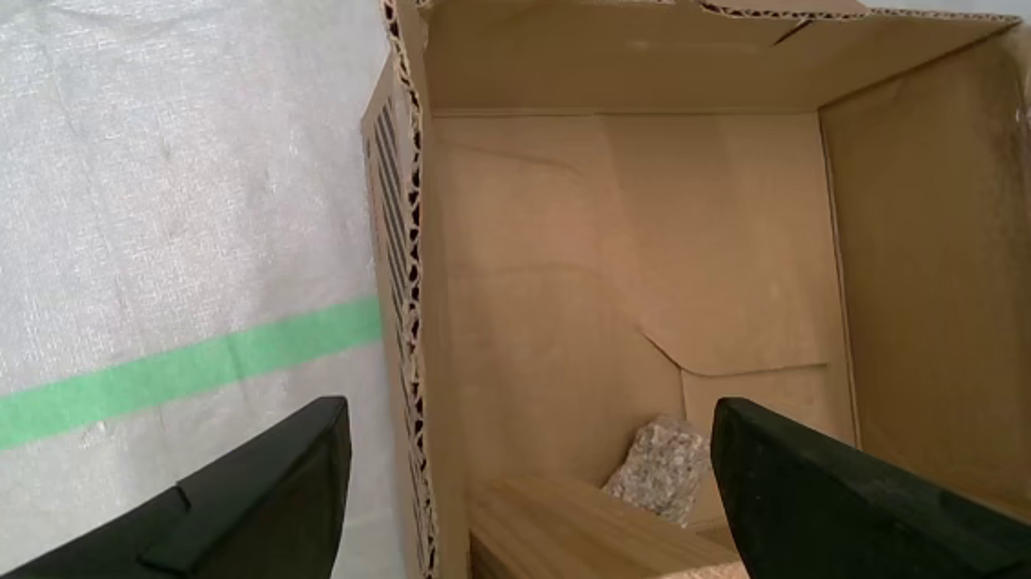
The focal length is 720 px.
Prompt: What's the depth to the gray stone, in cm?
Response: 29.8 centimetres

